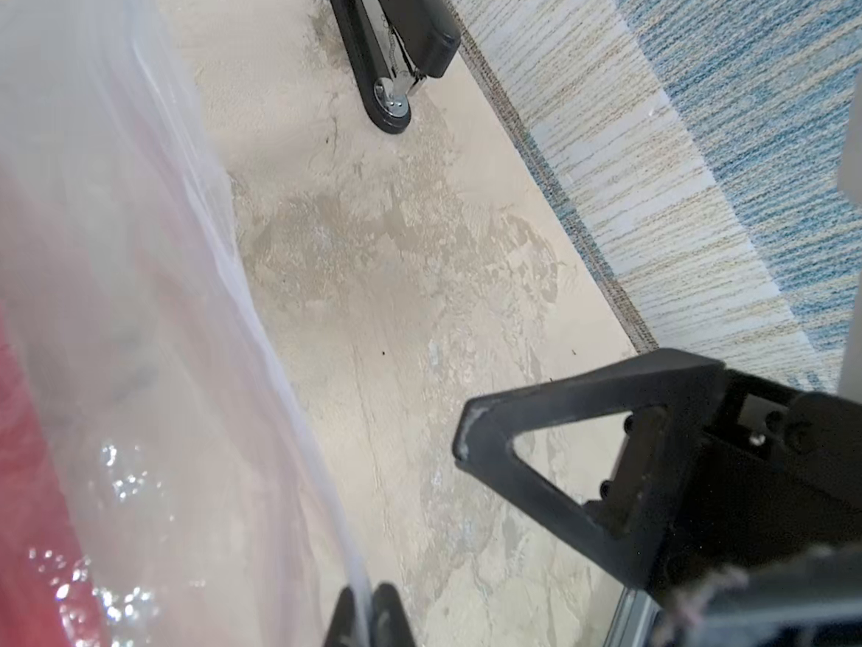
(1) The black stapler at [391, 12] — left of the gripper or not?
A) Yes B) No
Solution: B
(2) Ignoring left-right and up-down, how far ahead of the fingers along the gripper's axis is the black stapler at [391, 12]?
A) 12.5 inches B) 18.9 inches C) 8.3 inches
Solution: A
